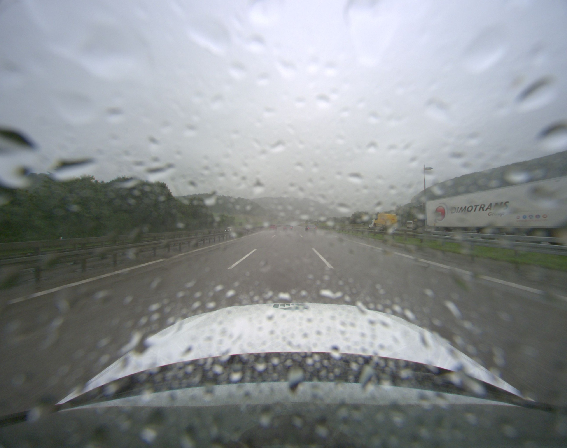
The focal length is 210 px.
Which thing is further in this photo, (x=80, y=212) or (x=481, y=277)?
(x=80, y=212)

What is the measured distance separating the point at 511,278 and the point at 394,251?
216 inches

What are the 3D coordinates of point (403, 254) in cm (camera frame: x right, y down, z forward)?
(549, 147, 1001)

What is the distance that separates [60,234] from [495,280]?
41.3 metres

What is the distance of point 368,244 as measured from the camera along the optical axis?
1481 cm

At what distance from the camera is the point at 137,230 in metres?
40.9

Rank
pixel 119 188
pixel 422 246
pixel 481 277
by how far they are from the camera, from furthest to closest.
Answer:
pixel 119 188 > pixel 422 246 > pixel 481 277

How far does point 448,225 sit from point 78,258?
88.5ft

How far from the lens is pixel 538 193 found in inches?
524

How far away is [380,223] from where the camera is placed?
37.5m

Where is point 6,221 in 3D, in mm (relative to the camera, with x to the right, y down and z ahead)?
(-30677, -91, 23184)

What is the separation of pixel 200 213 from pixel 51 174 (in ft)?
141

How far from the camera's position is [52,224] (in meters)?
27.5

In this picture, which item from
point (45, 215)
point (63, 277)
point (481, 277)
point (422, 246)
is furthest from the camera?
point (45, 215)

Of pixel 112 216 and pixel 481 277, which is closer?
pixel 481 277

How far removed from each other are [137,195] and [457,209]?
163ft

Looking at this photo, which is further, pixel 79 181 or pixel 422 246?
pixel 79 181

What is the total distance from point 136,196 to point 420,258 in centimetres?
4773

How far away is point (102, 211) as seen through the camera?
33741 millimetres

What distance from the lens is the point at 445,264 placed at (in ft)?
24.3

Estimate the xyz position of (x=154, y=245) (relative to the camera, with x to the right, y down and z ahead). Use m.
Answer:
(-6.88, 1.18, 11.02)

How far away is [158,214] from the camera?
4522cm

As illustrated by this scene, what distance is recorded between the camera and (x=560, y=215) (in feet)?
39.9
